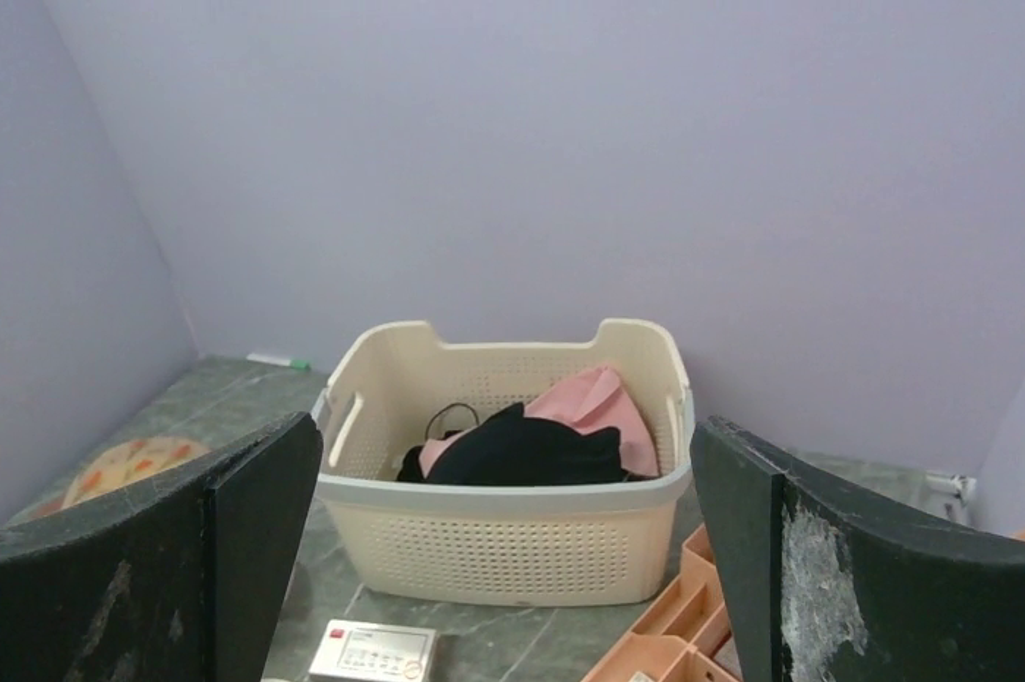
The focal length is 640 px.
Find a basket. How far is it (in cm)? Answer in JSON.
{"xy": [532, 548], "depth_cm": 58.8}
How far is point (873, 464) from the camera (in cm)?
79.5
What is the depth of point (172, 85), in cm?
83.3
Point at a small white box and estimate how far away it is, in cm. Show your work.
Pixel: (372, 654)
Endpoints: (315, 653), (430, 664)
Apparent span = sqrt((430 - 315)^2 + (664 - 653)^2) = 116 px
True span ≈ 11.4 cm
Depth = focal length * true span / apparent span = 640 * 11.4 / 116 = 62.9 cm
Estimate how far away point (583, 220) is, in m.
0.750
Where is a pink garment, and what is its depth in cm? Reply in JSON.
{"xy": [587, 403], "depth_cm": 75.9}
